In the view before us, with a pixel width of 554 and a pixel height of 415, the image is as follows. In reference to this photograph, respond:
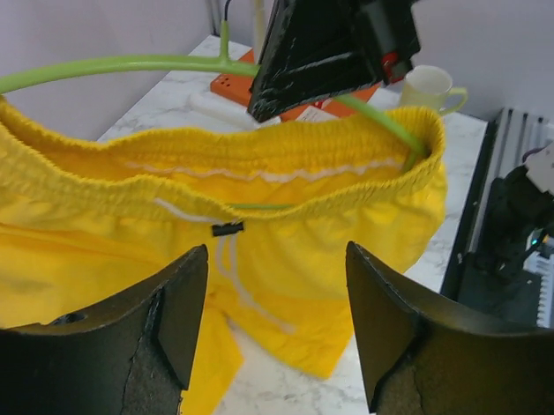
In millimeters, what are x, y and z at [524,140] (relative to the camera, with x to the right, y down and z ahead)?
(501, -136, 688)

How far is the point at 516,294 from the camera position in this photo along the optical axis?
1.706ft

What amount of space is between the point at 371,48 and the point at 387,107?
628mm

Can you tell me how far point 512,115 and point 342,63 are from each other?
717 mm

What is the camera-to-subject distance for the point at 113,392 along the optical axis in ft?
0.22

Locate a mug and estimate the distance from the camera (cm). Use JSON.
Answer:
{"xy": [430, 84], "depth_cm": 63.6}

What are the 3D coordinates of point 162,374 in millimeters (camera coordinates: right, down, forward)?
(-31, 45, 93)

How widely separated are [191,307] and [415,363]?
77 millimetres

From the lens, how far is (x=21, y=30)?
51.7 centimetres

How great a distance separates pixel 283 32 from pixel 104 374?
169 mm

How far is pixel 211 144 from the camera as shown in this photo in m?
0.25

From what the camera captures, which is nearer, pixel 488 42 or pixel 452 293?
pixel 452 293

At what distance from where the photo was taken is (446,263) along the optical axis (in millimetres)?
554

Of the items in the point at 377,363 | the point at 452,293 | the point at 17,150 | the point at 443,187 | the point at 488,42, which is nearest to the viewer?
the point at 377,363

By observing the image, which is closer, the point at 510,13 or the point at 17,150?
the point at 17,150

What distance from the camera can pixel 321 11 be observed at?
0.17 m

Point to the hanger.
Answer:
(125, 64)

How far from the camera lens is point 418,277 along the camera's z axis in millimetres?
544

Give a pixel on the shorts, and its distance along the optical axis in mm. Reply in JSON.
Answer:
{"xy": [285, 270], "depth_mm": 283}

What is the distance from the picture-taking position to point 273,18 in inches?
7.34
